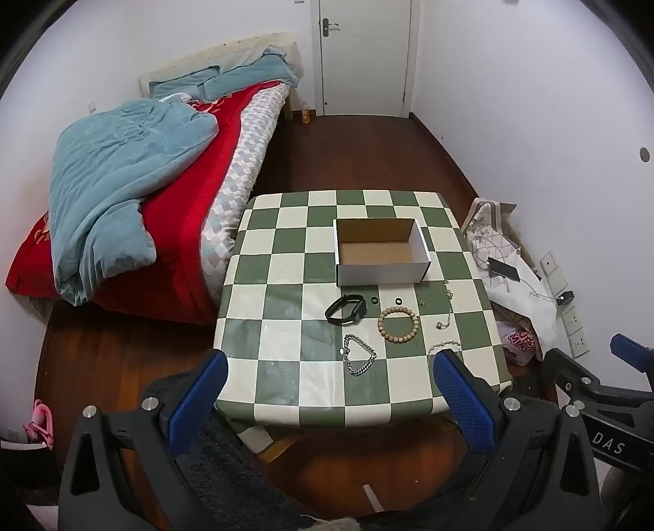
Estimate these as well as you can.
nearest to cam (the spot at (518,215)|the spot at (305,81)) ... the spot at (518,215)
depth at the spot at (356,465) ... 621mm
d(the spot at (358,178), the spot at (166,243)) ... 1208mm
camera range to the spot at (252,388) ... 383mm
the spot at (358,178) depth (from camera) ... 1445mm
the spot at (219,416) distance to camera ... 360mm
